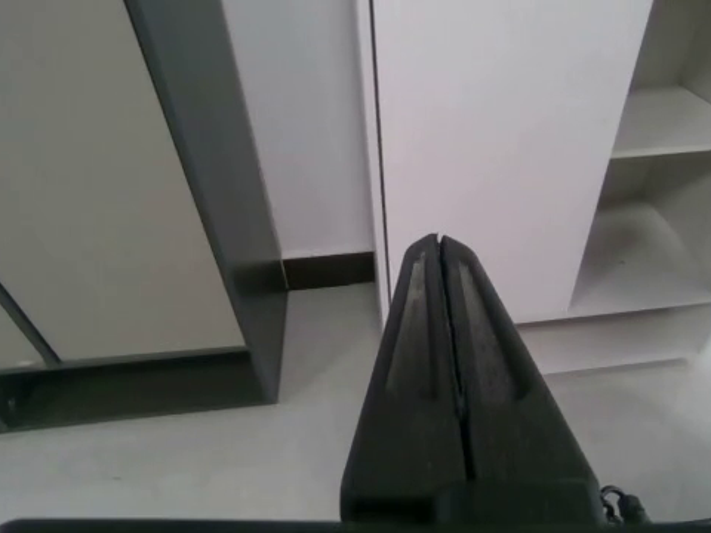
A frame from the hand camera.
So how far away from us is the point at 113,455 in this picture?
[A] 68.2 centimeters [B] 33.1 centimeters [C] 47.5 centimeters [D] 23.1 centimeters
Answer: A
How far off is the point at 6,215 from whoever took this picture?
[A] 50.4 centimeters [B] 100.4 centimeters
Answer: A
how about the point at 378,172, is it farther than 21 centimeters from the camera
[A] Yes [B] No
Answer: A
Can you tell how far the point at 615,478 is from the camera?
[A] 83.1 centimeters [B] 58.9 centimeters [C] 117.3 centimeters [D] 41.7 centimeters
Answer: B
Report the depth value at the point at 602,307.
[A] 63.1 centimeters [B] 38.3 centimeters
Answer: A
